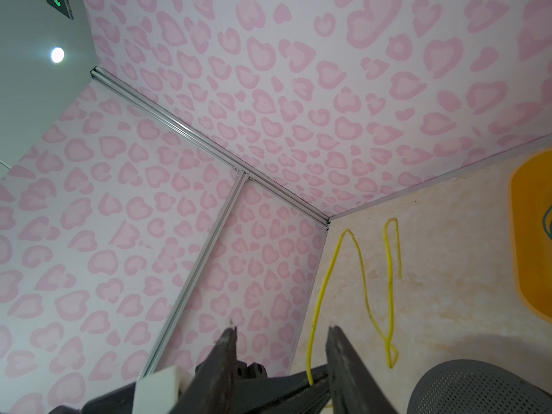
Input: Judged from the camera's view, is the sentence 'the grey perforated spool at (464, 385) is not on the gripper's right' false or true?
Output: false
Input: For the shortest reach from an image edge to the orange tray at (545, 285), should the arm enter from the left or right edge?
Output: right
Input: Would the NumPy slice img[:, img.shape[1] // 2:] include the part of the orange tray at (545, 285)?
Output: yes
